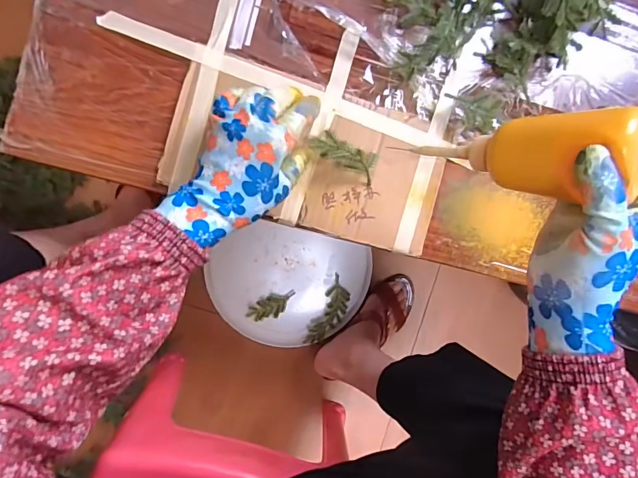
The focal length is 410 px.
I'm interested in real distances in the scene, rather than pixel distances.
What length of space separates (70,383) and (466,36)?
1.632 ft

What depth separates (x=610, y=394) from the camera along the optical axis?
0.851 ft

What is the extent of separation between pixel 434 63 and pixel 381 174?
140mm

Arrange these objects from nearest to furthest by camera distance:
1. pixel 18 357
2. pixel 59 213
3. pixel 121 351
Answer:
pixel 18 357, pixel 121 351, pixel 59 213

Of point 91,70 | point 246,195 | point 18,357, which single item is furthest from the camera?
point 91,70

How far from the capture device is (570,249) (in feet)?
0.86

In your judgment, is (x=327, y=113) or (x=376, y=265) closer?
(x=327, y=113)

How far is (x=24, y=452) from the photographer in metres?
0.28

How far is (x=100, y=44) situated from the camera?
434mm

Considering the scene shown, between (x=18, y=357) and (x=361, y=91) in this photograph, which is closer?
(x=18, y=357)

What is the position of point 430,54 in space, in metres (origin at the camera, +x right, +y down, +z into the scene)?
(0.121, -0.197, 0.439)

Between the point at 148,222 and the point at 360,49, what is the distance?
0.963ft

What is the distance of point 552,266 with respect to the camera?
278 mm

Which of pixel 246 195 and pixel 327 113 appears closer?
pixel 246 195

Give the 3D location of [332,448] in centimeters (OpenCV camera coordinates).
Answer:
(2.1, 31.3, 61.2)

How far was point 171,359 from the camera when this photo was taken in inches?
29.26

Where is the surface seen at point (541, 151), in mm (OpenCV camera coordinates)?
(157, -62, 281)

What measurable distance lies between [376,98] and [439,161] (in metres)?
0.10

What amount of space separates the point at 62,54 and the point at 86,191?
14.57 inches

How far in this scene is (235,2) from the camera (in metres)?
0.45

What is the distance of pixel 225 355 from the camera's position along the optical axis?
803 millimetres

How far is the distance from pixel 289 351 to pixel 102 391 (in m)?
0.49

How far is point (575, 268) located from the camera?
258 millimetres
